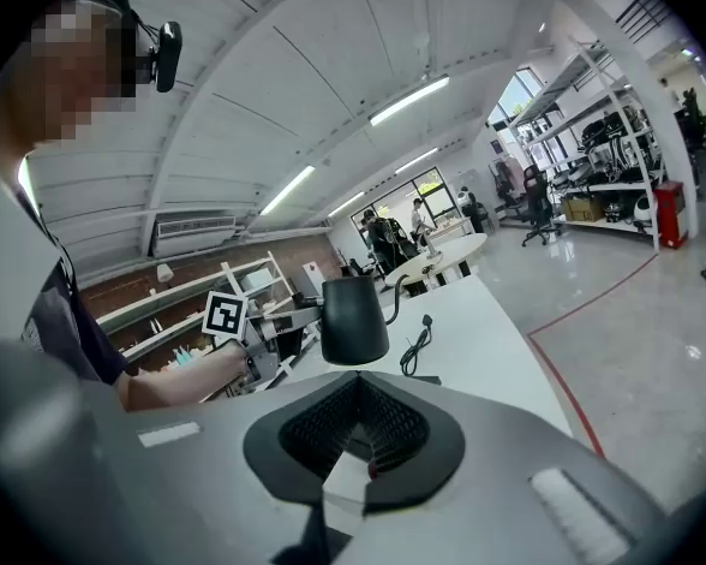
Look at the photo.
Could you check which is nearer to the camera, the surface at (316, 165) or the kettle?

the kettle

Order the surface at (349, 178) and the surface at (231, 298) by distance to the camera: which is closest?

the surface at (231, 298)

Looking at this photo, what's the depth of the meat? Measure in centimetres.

No meat in view, so I can't say.

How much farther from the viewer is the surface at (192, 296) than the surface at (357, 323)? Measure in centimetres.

around 208cm

